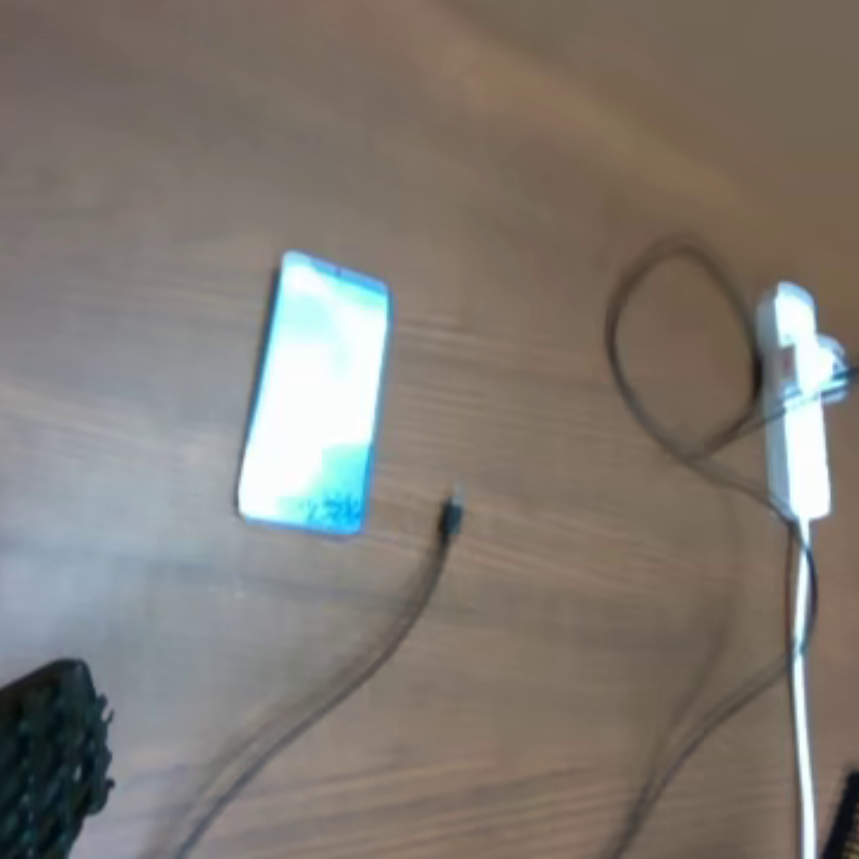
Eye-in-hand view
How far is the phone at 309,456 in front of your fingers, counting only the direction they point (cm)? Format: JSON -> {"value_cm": 33}
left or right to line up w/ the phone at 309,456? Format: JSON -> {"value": "left"}
